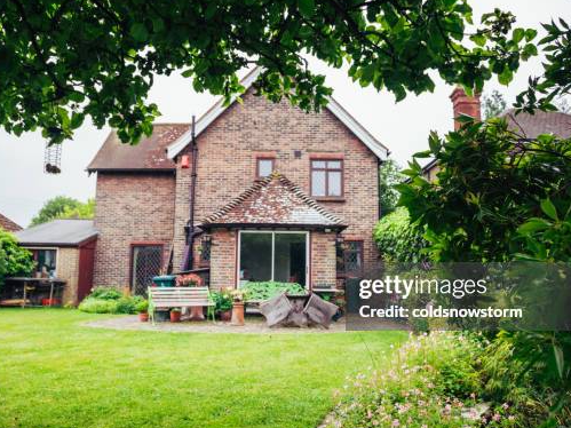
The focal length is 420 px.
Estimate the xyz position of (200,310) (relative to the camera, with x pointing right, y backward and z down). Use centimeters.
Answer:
(-266, -1296, 303)

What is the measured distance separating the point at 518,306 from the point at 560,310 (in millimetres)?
492

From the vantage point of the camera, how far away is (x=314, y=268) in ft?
46.0

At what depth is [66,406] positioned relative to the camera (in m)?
4.76

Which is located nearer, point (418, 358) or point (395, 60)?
point (395, 60)

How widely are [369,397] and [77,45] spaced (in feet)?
13.3

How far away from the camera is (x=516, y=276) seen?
151 cm

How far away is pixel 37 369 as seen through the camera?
6.55 m

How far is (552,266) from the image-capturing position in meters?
1.28

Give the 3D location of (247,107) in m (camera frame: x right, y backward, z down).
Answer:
(-1.59, -17.53, -4.50)

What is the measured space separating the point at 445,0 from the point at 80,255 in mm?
19071

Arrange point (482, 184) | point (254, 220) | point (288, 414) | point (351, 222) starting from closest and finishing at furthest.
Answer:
point (482, 184)
point (288, 414)
point (254, 220)
point (351, 222)

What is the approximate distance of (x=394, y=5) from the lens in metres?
2.93

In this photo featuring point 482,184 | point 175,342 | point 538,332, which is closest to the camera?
point 538,332

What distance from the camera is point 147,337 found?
980 cm

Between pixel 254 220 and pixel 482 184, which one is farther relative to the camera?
pixel 254 220

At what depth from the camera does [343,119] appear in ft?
57.2

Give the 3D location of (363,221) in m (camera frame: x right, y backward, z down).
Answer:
(3.19, -17.07, 0.31)

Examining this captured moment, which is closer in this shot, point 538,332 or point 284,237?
point 538,332

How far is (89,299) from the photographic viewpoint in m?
17.0

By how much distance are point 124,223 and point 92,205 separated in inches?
1641

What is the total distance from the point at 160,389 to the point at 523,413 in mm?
4189

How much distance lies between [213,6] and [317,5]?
94 centimetres
